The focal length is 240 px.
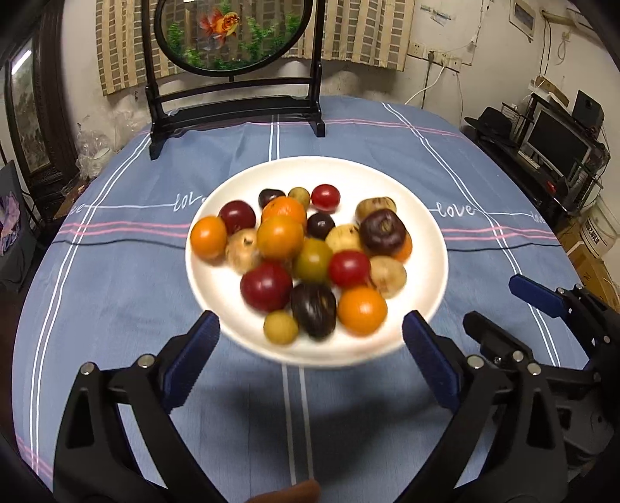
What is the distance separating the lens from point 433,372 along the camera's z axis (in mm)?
74

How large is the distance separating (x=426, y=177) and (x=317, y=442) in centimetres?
38.5

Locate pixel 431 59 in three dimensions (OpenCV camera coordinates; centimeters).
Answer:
(61.3, -94.0, 80.9)

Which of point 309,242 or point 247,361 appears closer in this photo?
point 247,361

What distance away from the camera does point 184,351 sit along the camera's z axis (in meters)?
0.075

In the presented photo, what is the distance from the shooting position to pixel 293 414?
5.67 inches

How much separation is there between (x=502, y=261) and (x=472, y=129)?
128.3 centimetres

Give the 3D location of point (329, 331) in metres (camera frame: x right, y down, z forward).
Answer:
(0.014, 0.061, 0.160)

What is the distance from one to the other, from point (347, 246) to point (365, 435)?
159 millimetres

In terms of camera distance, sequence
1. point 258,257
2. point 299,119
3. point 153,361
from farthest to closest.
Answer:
point 299,119 → point 258,257 → point 153,361

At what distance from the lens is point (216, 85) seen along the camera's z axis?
1.199 feet

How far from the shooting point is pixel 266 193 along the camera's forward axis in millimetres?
256

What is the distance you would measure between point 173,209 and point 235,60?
31.9cm

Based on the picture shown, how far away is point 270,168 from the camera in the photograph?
288 millimetres

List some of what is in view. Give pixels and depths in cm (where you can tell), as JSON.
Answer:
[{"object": "monitor", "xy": [558, 142]}, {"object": "blue tablecloth", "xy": [348, 154], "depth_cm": 38.4}, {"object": "goldfish screen", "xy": [232, 35]}]

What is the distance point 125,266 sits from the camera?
20.9 cm

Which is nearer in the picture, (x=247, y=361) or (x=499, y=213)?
(x=247, y=361)

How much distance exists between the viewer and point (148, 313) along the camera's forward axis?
0.182 m
